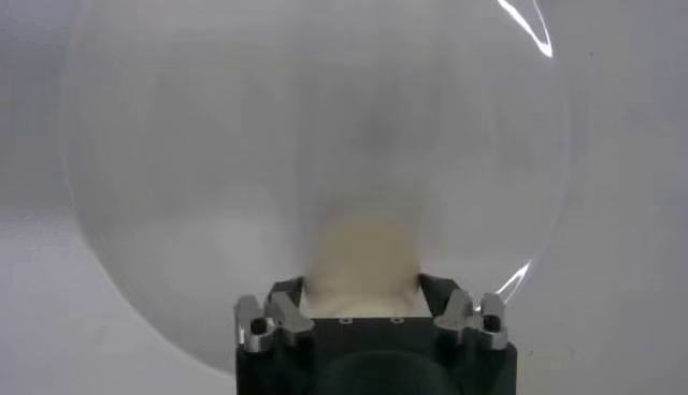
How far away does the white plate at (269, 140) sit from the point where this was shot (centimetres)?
Around 22.1 centimeters
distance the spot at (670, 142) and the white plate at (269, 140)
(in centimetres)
Around 34.0 centimeters
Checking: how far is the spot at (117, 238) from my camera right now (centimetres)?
Around 20.2 centimeters
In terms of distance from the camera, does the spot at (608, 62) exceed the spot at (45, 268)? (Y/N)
Y
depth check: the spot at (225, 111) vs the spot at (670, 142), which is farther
The spot at (670, 142)
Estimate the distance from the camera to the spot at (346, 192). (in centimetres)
Around 23.7 centimeters
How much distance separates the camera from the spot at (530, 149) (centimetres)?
Around 25.2 centimeters
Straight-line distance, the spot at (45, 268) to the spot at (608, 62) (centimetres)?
Around 42.1 centimeters
